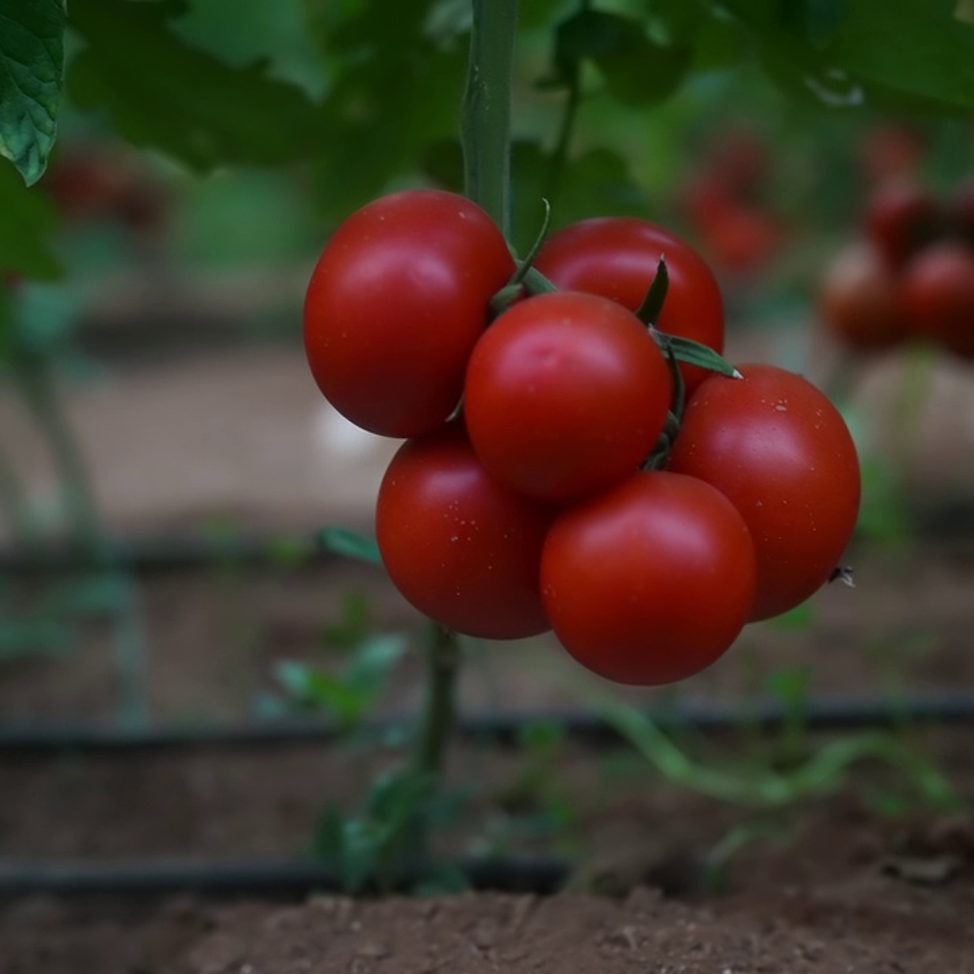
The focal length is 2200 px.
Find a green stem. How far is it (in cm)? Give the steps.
Location: (88, 530)
Opposite edges: (30, 353), (148, 719)
Apparent size = sqrt((148 - 30)^2 + (719 - 353)^2) = 385 px
Real size: about 20.3 cm
Depth = focal length * real size / apparent size = 2200 * 20.3 / 385 = 116.0 cm
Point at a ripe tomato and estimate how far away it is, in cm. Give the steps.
Location: (775, 475)
Opposite edges: (740, 365), (817, 587)
Apparent size = sqrt((817 - 740)^2 + (587 - 365)^2) = 235 px
Real size: about 6.0 cm
Depth = focal length * real size / apparent size = 2200 * 6.0 / 235 = 56.2 cm
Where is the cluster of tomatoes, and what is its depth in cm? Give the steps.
Location: (574, 436)
Opposite edges: (323, 253), (806, 597)
Apparent size = sqrt((806 - 323)^2 + (597 - 253)^2) = 593 px
Real size: about 14.9 cm
Depth = focal length * real size / apparent size = 2200 * 14.9 / 593 = 55.3 cm
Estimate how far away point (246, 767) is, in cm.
94.5
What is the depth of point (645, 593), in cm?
53.0
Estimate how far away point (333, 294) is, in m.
0.555
